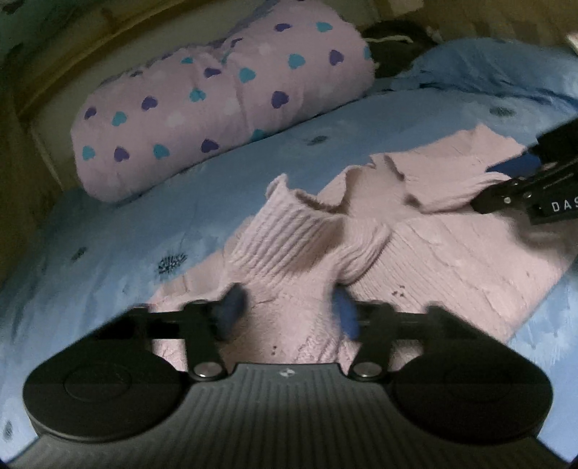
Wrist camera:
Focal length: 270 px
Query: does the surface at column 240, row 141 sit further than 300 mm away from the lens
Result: yep
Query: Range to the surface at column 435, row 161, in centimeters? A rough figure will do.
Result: 23 cm
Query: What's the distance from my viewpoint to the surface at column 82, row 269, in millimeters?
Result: 407 mm
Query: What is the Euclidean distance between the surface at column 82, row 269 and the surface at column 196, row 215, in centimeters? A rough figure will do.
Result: 27 cm
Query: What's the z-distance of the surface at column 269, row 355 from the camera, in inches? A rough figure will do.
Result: 5 in
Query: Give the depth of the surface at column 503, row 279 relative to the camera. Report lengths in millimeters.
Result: 114 mm
